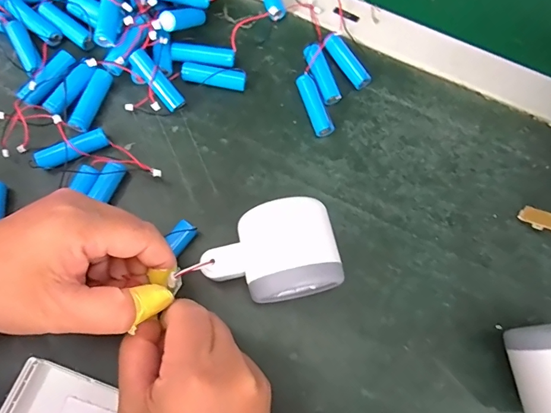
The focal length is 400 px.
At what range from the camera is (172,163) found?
304mm

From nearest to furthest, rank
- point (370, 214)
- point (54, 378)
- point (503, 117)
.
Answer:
point (54, 378)
point (370, 214)
point (503, 117)

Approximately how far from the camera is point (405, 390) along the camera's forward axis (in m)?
0.26

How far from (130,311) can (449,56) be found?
32.2 centimetres

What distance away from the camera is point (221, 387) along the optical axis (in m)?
0.19

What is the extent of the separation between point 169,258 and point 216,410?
0.301 ft

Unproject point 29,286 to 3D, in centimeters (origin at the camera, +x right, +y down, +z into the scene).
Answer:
(-11.9, 3.9, 19.4)

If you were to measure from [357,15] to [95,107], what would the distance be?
0.763 feet

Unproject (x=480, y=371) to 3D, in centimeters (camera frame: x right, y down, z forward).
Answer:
(13.6, 11.0, 27.1)

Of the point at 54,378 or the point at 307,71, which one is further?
the point at 307,71

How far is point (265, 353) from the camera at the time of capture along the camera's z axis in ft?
0.88

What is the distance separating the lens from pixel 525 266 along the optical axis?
295mm

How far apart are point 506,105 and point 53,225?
1.123ft

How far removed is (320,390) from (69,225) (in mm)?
182

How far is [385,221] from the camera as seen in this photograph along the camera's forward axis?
30.0cm

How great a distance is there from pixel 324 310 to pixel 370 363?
1.77 inches

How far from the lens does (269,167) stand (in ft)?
1.01

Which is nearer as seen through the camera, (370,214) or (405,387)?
(405,387)

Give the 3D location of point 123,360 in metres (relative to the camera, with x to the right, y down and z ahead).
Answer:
(-0.082, 0.083, 0.216)

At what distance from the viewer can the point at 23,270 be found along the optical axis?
0.19m

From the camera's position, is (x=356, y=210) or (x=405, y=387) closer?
(x=405, y=387)

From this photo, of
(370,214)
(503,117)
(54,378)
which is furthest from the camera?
(503,117)

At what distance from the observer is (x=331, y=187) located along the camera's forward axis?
0.31m
